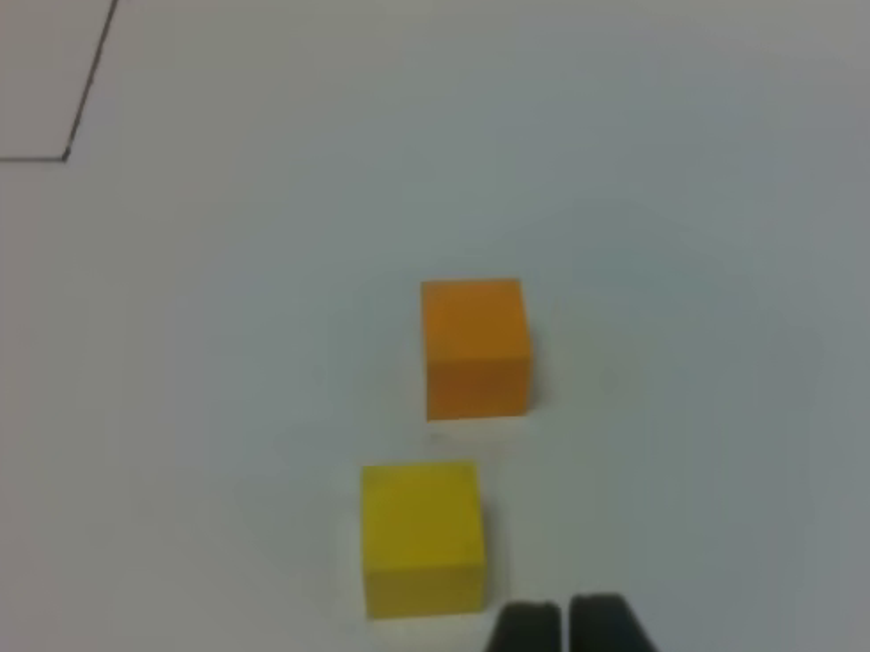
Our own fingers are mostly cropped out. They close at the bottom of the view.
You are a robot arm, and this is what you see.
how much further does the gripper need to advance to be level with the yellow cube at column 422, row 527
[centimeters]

21.5 cm

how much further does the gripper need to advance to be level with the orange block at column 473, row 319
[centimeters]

29.7 cm

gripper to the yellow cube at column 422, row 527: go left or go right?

left

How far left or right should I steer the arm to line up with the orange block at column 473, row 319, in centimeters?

1.1 cm left

